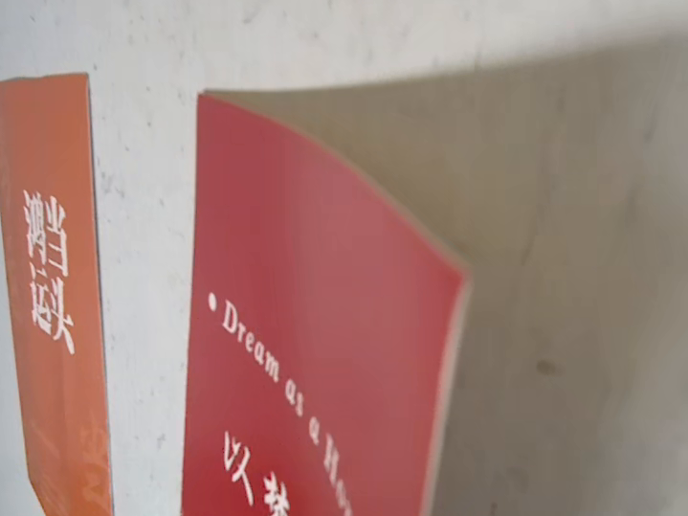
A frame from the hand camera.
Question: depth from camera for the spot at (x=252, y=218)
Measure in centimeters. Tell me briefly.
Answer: Depth: 10.1 cm.

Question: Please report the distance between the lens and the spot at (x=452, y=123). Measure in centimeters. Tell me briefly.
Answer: 7.7 cm.

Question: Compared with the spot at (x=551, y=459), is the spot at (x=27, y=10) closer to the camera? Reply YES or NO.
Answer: NO

